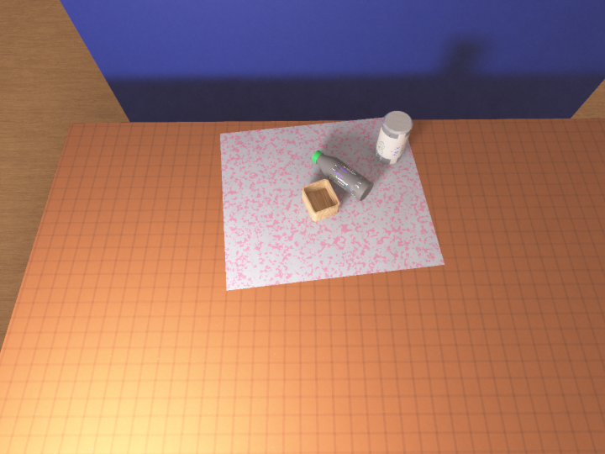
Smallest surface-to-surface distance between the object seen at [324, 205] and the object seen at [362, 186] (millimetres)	15 millimetres
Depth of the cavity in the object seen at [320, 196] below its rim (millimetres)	33 millimetres
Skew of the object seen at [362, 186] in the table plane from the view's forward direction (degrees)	48 deg
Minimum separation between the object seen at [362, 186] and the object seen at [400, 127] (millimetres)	77 millimetres
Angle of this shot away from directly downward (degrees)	26 deg
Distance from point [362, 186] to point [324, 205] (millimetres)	97 millimetres
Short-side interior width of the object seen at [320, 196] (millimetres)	57 millimetres
